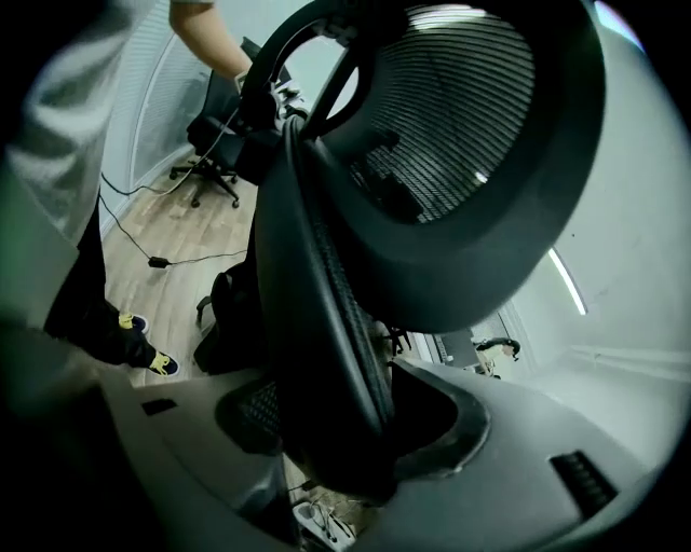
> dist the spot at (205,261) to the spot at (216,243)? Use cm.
~18.5 cm
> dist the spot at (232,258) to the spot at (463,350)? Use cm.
~199.6 cm
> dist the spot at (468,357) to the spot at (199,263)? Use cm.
~215.3 cm
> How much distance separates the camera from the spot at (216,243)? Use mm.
~1029 mm
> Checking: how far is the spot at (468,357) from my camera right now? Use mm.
~1091 mm
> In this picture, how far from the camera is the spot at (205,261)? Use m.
~0.919 m
